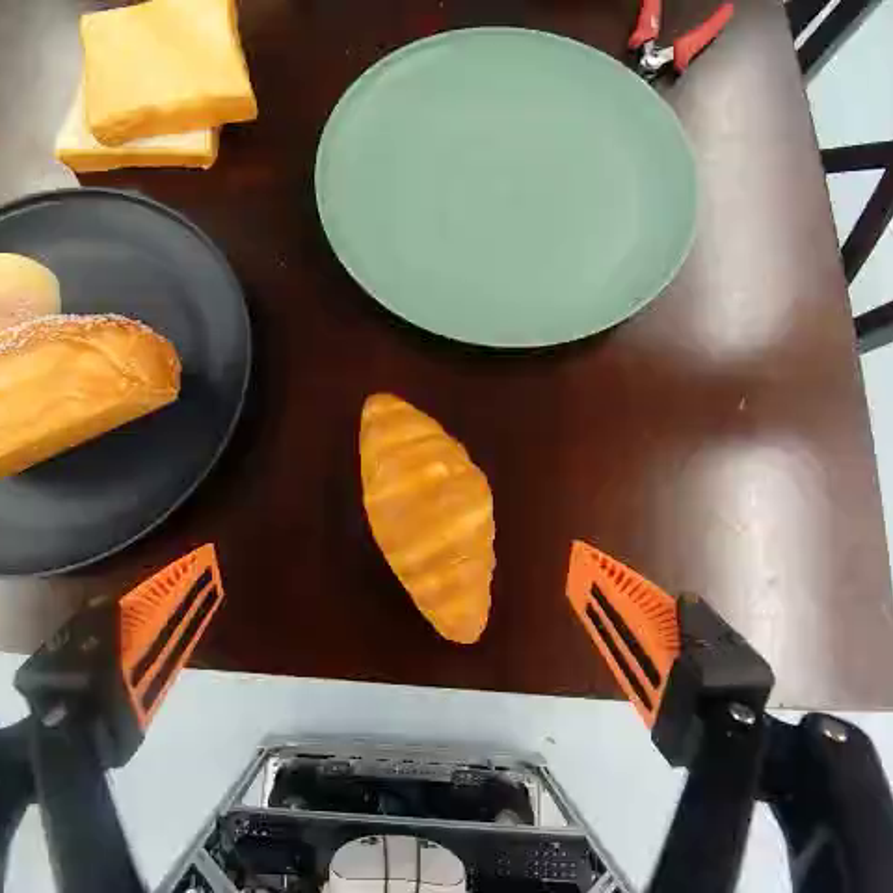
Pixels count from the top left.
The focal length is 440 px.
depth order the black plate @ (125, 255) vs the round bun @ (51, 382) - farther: black plate
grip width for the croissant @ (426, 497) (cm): 6
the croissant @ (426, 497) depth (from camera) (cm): 22
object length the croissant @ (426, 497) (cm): 12
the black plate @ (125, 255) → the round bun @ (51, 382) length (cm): 13
